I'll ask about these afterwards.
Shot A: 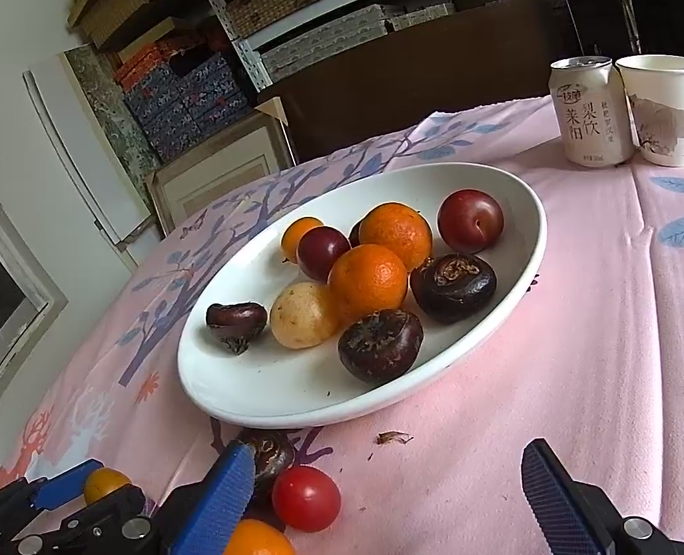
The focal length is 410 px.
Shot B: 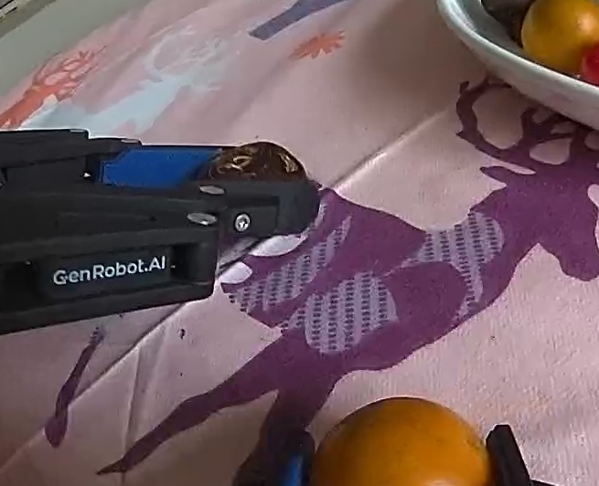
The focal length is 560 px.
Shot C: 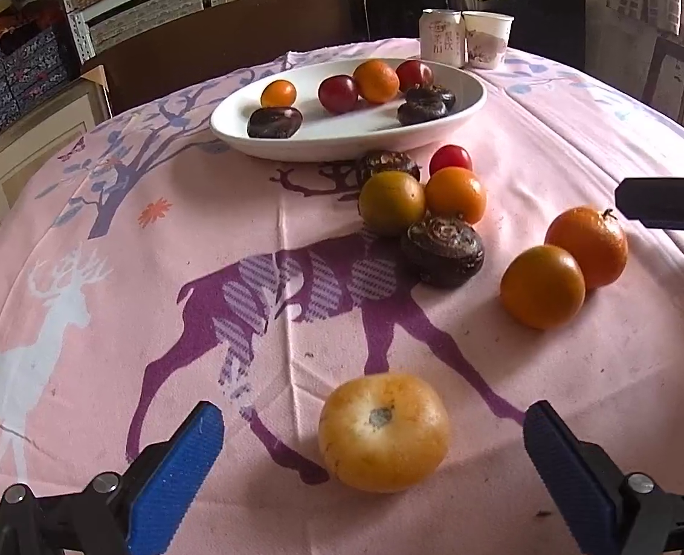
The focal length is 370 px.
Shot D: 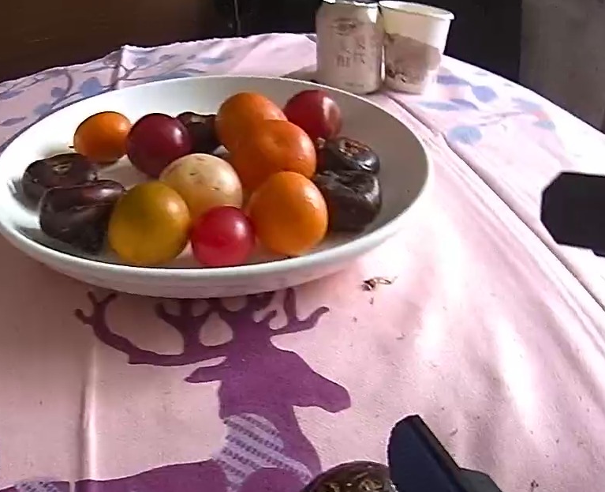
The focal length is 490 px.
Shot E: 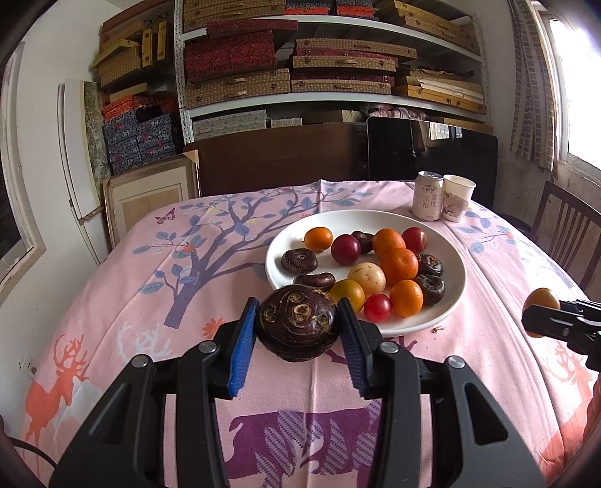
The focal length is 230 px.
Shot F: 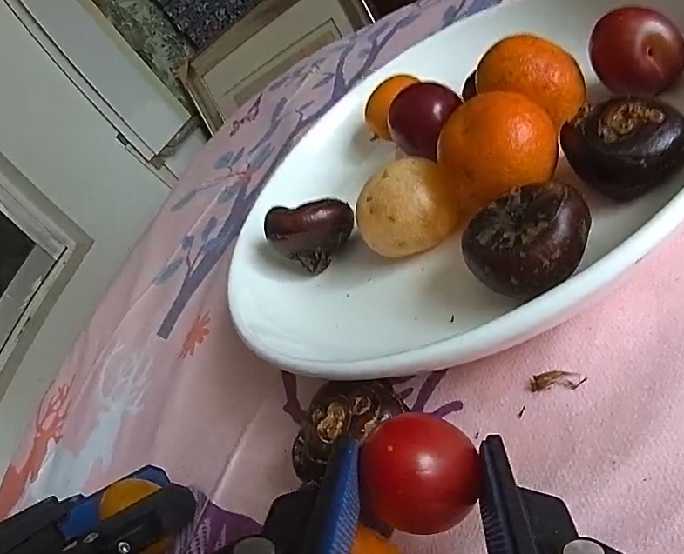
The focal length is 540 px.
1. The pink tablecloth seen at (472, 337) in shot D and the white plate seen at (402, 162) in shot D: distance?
12 centimeters.
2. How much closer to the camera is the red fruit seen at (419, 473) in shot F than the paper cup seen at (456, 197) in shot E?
26 centimeters.
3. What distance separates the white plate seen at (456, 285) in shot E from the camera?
22 centimeters.
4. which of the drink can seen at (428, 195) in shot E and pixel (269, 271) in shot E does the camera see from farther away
The drink can seen at (428, 195) in shot E.
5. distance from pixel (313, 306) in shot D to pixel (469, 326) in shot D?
7 centimeters.
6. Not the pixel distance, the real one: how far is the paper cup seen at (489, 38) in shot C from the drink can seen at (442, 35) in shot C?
7 centimeters.
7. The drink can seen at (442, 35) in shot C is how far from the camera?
41 centimeters.
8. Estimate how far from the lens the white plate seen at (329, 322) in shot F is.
22 centimeters.
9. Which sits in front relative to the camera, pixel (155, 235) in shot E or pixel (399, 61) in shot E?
Pixel (155, 235) in shot E.
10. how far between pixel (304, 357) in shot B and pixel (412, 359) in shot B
3 centimeters.
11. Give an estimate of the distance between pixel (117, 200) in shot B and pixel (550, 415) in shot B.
12 centimeters.
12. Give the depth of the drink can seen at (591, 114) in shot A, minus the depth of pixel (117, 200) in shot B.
13 centimeters.
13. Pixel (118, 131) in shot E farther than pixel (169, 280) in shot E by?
65 centimeters.
